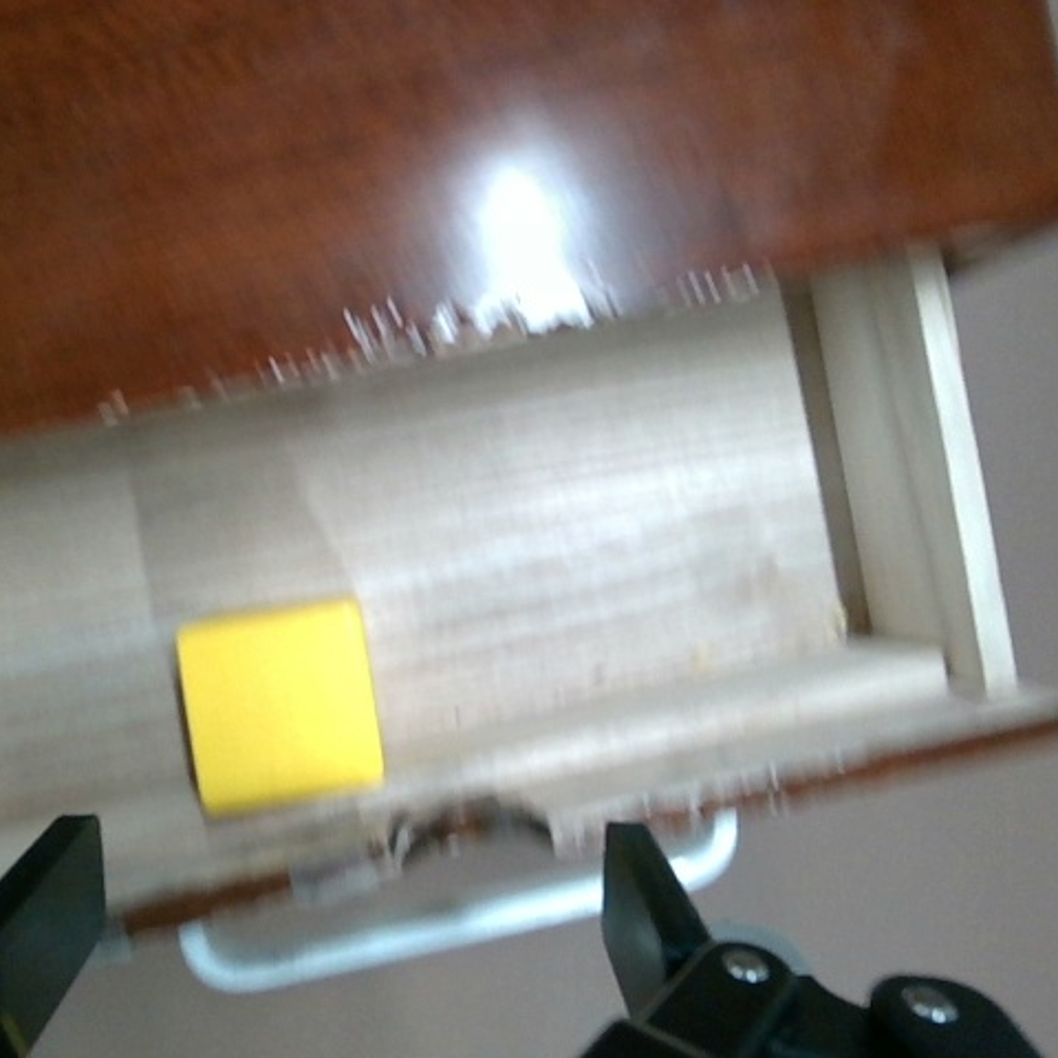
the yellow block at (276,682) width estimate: 2 in
